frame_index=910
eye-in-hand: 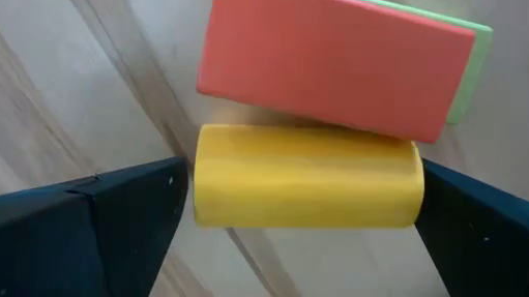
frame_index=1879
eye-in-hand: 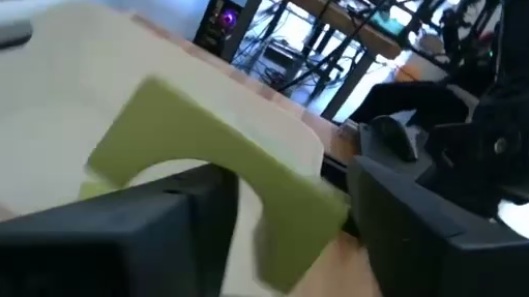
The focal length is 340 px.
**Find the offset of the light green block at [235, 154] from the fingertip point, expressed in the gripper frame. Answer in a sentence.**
Seen from the gripper's frame, the fingertips reach the light green block at [235, 154] by moving 1.8 centimeters to the left, 1.3 centimeters up and 1.3 centimeters back.

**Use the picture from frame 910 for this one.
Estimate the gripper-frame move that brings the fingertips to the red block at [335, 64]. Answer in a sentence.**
The arm brings its fingertips to the red block at [335, 64] by translating the gripper 0.6 centimeters to the right, 3.9 centimeters up and 1.8 centimeters back.

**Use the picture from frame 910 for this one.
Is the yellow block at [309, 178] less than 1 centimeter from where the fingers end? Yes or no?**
no

